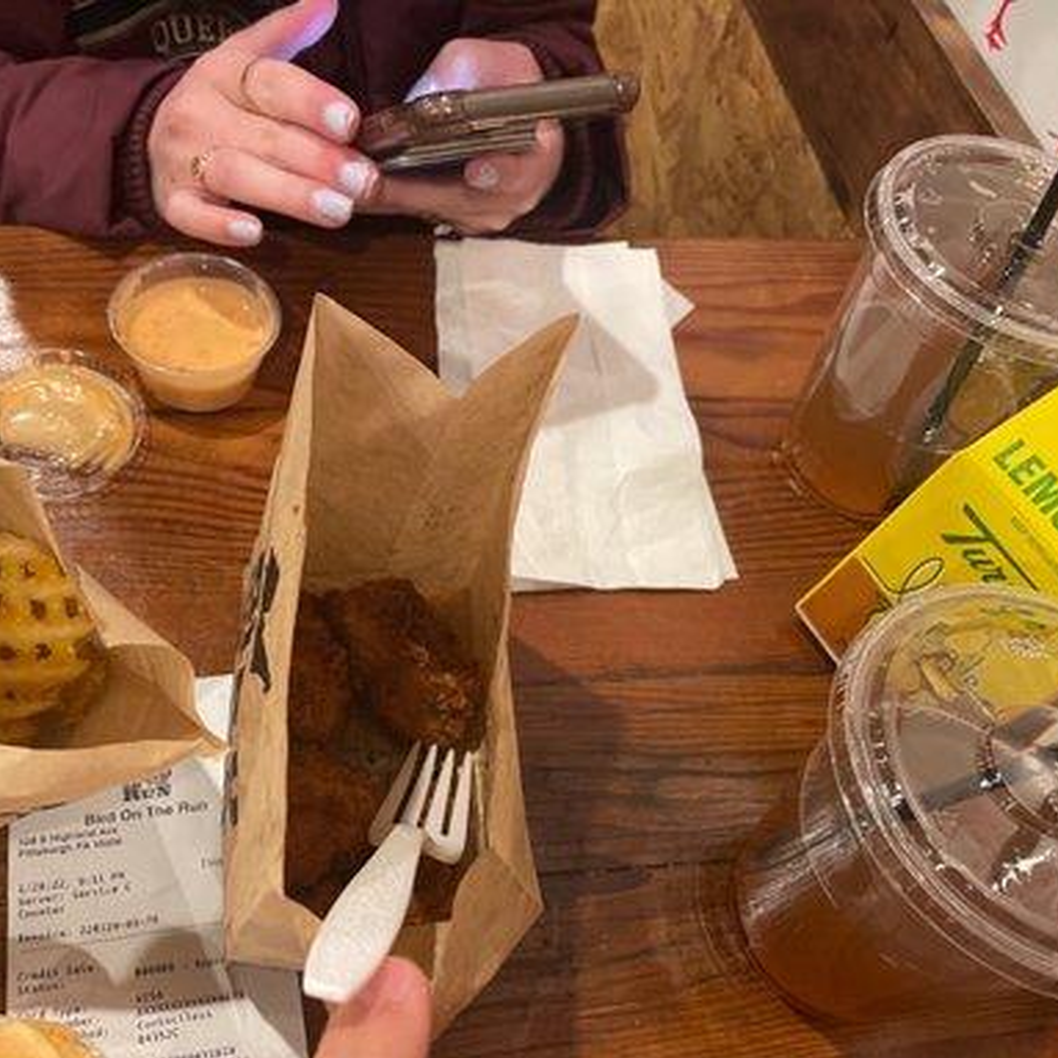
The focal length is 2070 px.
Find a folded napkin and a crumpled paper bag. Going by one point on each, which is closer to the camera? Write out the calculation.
Folded napkin: at (595, 412), depth ≈ 72.4 cm
Crumpled paper bag: at (421, 531), depth ≈ 63.1 cm
Comparison: 63.1 < 72.4
Closer: crumpled paper bag
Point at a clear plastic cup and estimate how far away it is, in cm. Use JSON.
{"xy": [954, 305], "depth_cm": 64.5}
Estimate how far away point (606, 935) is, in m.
0.614
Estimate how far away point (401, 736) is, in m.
0.616
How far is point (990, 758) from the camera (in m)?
0.577
